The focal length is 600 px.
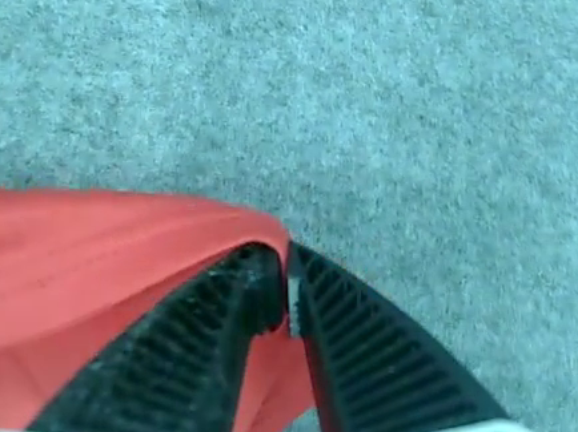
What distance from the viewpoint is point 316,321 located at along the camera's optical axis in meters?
0.11

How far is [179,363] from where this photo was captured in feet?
0.32

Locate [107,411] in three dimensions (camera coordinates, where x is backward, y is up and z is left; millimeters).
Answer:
(-88, -27, 25)

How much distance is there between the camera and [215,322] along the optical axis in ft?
0.36

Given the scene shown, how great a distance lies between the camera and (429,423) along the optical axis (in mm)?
87

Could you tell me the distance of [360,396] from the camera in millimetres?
94

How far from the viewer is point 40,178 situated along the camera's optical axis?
0.638ft

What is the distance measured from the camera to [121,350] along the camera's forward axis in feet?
0.33

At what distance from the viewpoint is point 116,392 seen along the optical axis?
9.2 centimetres

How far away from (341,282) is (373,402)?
0.112 feet

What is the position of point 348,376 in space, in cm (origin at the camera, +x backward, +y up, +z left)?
(-9.7, -2.5, -0.9)
